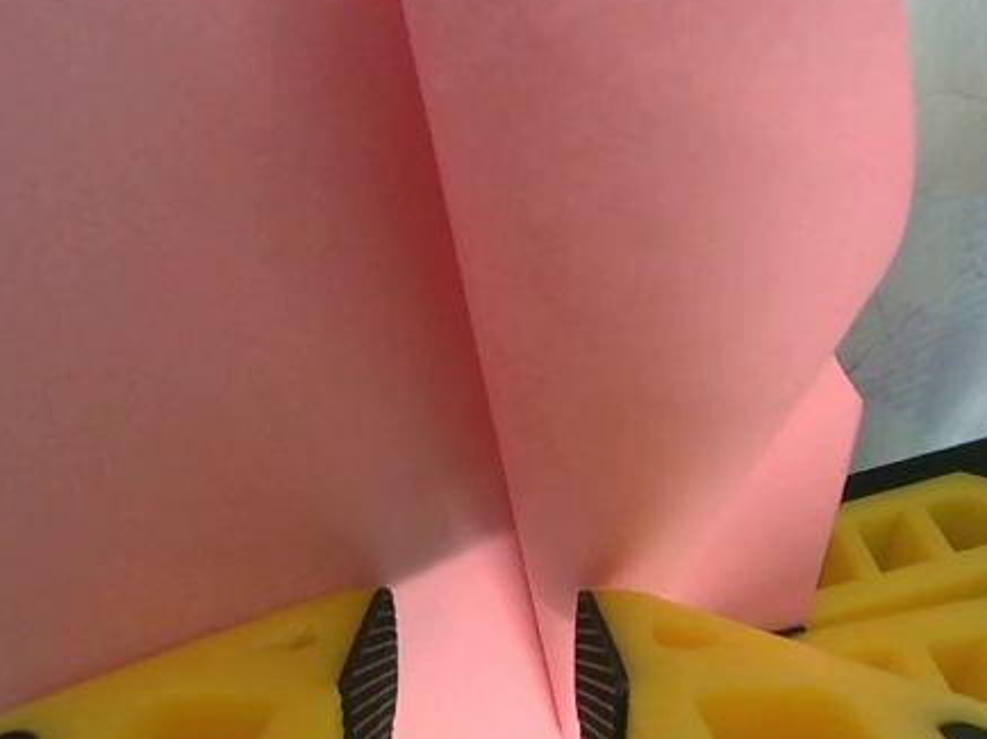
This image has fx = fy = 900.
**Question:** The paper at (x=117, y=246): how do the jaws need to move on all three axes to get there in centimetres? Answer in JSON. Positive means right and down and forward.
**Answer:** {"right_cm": -2.6, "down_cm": -4.8, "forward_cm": -1.0}

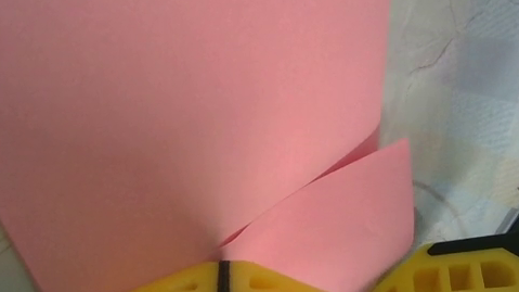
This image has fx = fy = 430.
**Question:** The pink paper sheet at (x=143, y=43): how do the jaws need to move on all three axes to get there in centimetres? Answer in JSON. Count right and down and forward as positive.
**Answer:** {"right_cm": -1.2, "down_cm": -5.5, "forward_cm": -0.7}

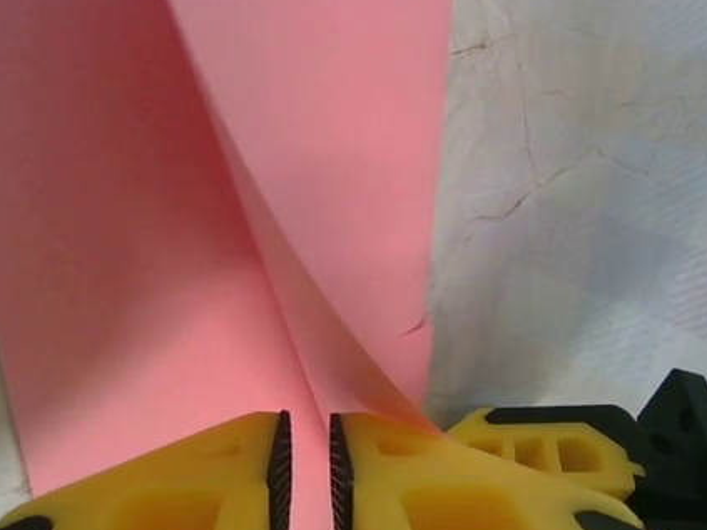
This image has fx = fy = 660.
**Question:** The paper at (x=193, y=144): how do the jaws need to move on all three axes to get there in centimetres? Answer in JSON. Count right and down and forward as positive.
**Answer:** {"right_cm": -1.7, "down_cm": -3.6, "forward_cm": 2.4}

